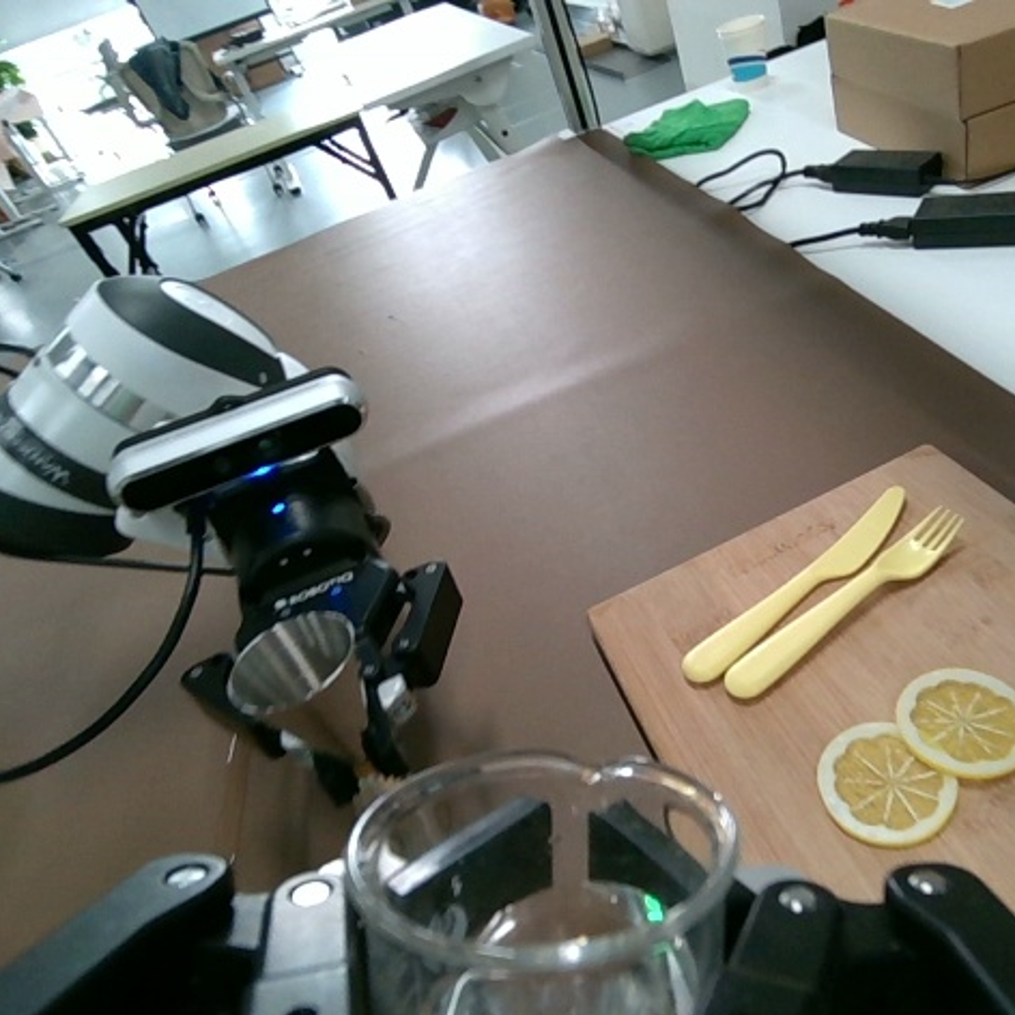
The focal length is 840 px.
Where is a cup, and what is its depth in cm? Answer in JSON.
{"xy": [534, 891], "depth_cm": 13.8}
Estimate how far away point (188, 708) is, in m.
0.546
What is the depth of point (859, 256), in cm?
77.5
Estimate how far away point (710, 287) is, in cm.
79.9
